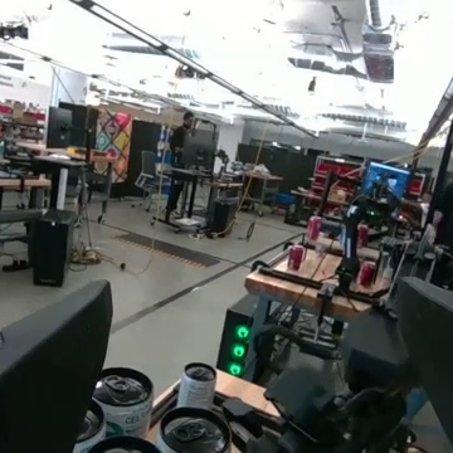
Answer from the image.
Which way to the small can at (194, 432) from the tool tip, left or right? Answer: left
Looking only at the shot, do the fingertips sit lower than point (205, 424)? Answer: no
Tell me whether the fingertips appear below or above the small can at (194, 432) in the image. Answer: above
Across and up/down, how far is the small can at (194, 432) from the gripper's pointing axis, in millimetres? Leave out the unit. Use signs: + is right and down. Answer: (-26, 189)
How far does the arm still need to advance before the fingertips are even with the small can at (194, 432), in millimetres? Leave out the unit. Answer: 135
